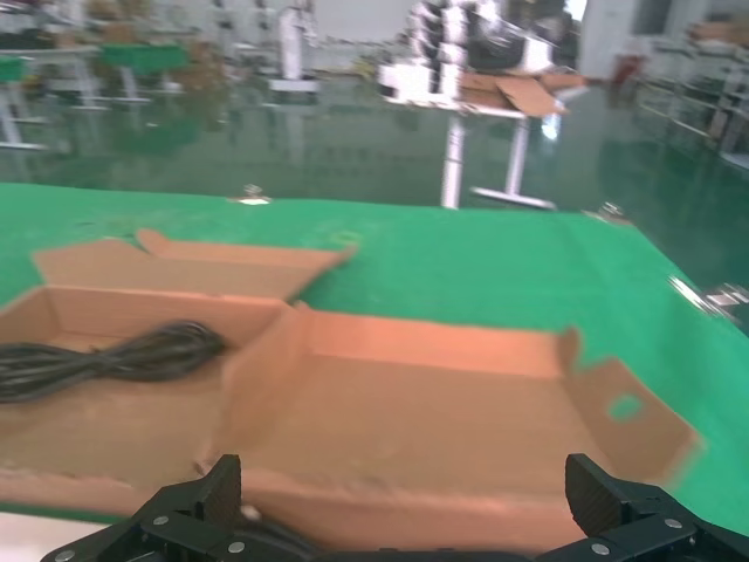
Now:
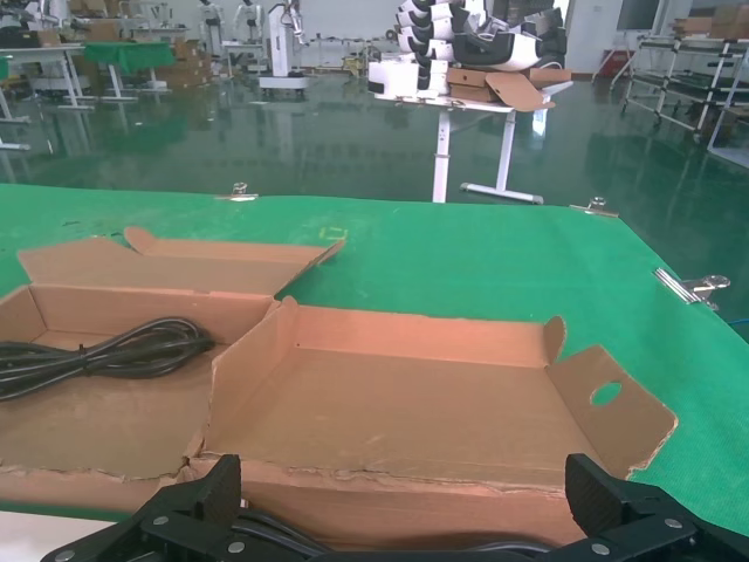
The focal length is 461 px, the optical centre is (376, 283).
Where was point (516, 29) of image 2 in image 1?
[528, 34]
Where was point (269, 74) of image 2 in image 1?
[281, 76]
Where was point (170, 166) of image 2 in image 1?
[181, 168]
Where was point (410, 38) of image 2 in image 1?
[420, 41]
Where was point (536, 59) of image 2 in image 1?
[548, 63]
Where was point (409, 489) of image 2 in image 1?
[422, 502]
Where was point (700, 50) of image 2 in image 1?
[713, 56]
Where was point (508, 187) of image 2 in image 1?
[519, 192]
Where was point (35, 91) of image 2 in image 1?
[51, 92]
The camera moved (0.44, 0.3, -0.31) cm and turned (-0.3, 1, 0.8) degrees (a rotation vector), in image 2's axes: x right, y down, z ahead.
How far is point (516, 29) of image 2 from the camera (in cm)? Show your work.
Same point in image 1: (528, 34)
Lens distortion: small
Without the rotation = (528, 34) rotated by (0.3, -1, -0.8) degrees = (516, 30)
Shift in y = 30 - 29 = 1 px, too small to triangulate
Depth by eye ≈ 171.9 cm
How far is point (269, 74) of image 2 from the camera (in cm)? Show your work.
Same point in image 1: (281, 76)
Lens distortion: small
Without the rotation = (281, 76) rotated by (0.3, -1, -0.8) degrees = (269, 74)
Shift in x = 269 - 269 = 0 px, too small to triangulate
Depth by eye ≈ 474.6 cm
